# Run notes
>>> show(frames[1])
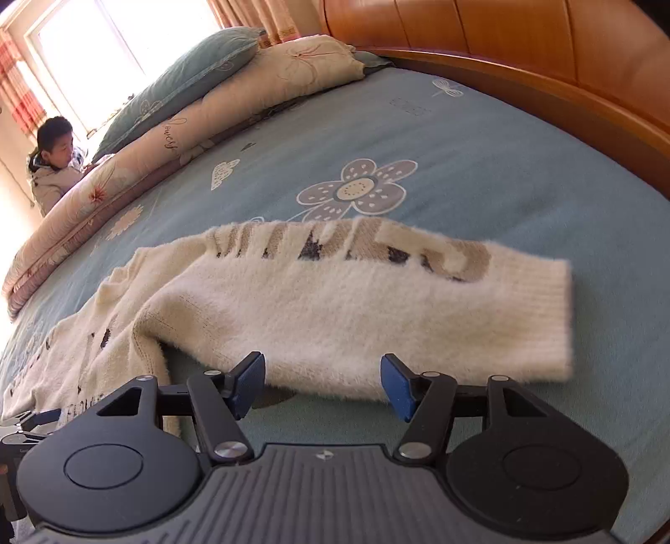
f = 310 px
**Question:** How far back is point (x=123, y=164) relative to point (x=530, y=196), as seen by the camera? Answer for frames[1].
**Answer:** 52.4 centimeters

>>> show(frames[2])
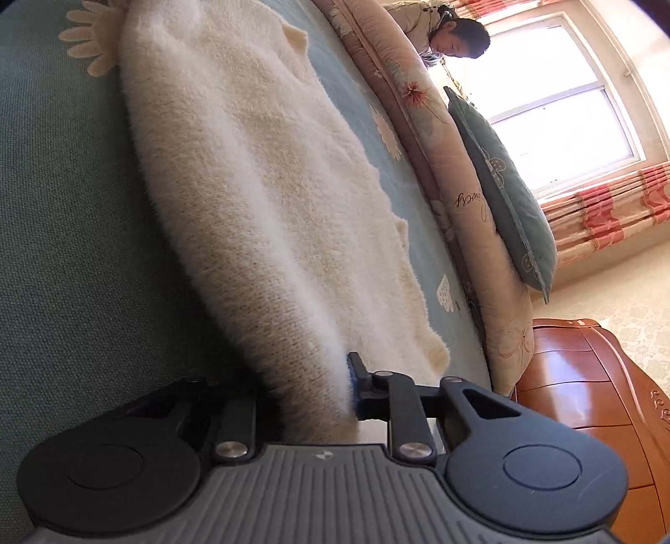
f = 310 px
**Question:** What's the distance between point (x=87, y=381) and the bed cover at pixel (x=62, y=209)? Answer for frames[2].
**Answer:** 6.0 centimeters

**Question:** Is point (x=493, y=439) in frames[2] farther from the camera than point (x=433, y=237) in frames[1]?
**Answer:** no

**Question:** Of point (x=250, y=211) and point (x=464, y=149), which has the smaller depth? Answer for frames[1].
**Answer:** point (x=464, y=149)

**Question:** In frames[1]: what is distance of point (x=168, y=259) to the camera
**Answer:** 40.8 centimeters

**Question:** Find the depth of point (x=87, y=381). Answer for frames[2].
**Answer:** 7.4 centimeters

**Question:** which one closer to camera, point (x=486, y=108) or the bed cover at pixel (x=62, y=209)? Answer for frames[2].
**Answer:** the bed cover at pixel (x=62, y=209)

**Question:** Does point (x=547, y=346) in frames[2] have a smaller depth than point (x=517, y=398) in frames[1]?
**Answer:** no

